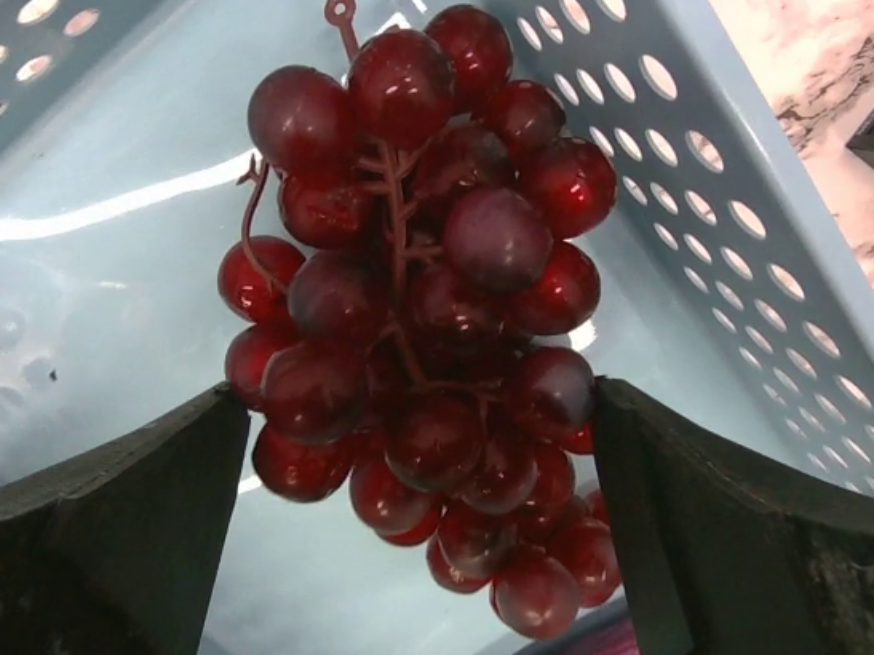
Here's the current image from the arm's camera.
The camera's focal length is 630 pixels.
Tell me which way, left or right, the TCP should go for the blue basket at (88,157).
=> Left.
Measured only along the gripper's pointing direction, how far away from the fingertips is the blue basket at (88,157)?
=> Approximately 5.2 centimeters.
